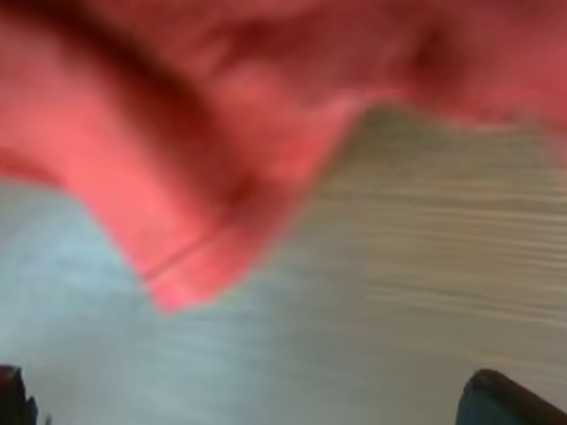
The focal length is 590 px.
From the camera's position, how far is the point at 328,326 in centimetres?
19.2

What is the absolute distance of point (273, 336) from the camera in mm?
205

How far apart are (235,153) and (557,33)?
0.08m

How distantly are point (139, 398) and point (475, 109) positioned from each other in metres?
0.20

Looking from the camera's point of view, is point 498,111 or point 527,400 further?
point 498,111

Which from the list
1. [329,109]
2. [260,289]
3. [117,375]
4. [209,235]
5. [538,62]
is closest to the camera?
[538,62]

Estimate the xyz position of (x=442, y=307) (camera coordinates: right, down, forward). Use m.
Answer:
(0.044, 0.026, 0.169)

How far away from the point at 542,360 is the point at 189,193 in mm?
105

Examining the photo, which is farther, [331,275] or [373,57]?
[331,275]

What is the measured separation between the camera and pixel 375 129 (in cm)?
15.6

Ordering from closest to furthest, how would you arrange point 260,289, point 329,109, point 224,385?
point 329,109 < point 260,289 < point 224,385

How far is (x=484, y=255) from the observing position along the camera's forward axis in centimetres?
15.7

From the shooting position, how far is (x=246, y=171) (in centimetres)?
16.9

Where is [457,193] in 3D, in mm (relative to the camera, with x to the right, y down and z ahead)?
(44, -5, 153)

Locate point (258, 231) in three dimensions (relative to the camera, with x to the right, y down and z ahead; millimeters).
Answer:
(-8, 6, 179)

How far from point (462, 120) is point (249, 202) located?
2.51 inches

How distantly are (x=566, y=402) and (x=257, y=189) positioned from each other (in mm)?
100

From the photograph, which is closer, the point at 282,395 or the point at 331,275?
the point at 331,275

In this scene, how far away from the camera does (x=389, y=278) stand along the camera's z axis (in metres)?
0.17

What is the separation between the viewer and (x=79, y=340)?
0.27 m

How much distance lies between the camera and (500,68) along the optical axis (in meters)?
0.13

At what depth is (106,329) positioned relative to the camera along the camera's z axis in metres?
0.25

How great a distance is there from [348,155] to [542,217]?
5.1 centimetres
